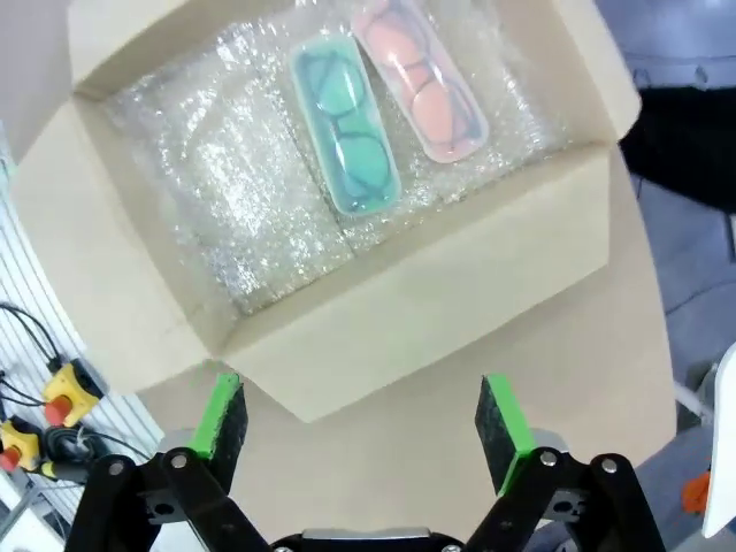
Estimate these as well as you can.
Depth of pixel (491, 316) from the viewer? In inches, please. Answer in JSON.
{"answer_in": 14.4}
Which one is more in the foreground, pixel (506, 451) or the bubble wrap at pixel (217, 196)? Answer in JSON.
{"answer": "pixel (506, 451)"}
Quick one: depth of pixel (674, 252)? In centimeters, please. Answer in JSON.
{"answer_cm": 126.9}
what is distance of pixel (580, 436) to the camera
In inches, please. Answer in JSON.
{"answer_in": 18.2}
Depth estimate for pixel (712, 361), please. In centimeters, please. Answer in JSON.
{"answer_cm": 140.7}
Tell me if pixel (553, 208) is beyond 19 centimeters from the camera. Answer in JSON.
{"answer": true}
